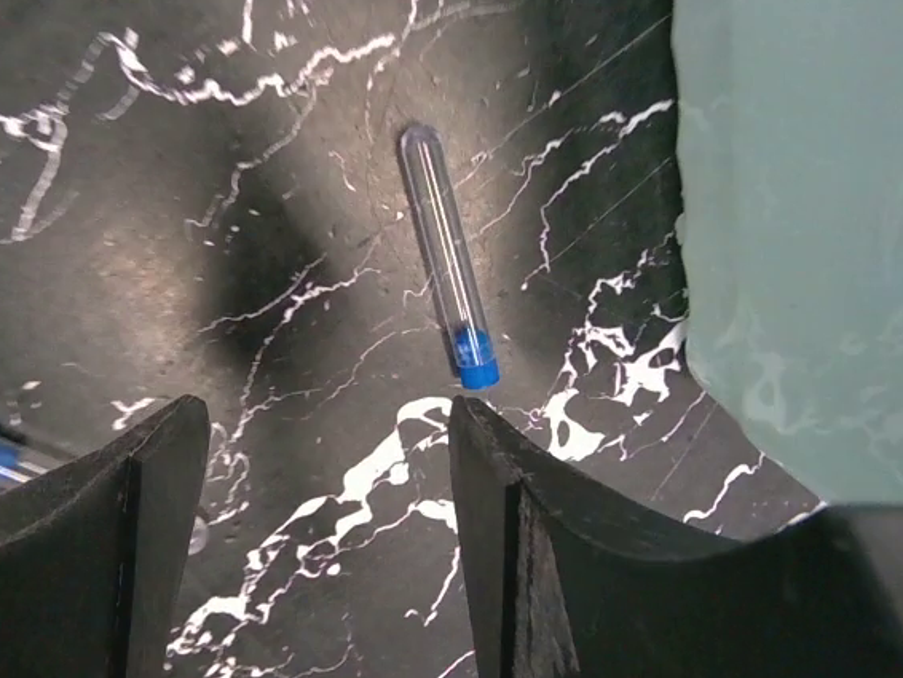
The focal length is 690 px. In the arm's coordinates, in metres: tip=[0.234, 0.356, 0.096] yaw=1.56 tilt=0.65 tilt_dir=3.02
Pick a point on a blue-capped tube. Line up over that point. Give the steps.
Blue-capped tube: pixel (436, 219)
Going straight down, the gripper lands at: (312, 331)
Offset right in the picture: about 0.040 m
Offset up in the picture: about 0.034 m
Picture right, in the arm's axes = (cos(yaw), sin(yaw)) = (cos(1.56), sin(1.56)) = (0.011, 1.000)
Picture up, in the arm's axes = (-sin(yaw), cos(yaw)) = (-1.000, 0.011)
Move = offset right * picture right + offset up * picture up = 0.040 * (0.011, 1.000) + 0.034 * (-1.000, 0.011) = (-0.034, 0.040) m
Target = tip + move = (0.234, 0.356) + (-0.034, 0.040) = (0.200, 0.396) m
Distance to move = sqrt((-0.034)^2 + 0.040^2) = 0.052 m
Lined up before the move (within 0.02 m)? 0.052 >= 0.02, so no
